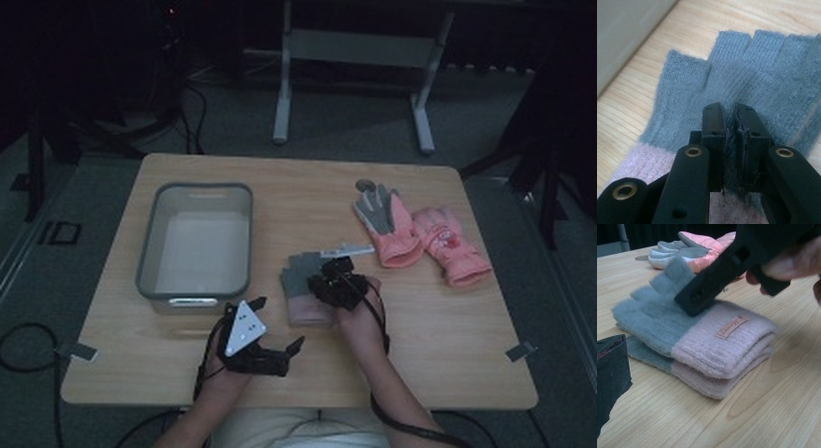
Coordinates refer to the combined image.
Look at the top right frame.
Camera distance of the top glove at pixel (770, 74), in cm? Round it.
Around 10 cm.
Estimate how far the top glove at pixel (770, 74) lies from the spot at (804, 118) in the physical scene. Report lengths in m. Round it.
About 0.03 m, straight-line.
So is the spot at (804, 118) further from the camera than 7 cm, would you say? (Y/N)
Y
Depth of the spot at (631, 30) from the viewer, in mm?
That's 177 mm.
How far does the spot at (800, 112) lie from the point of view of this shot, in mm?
The depth is 94 mm.
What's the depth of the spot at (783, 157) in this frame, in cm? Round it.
It's roughly 7 cm from the lens.
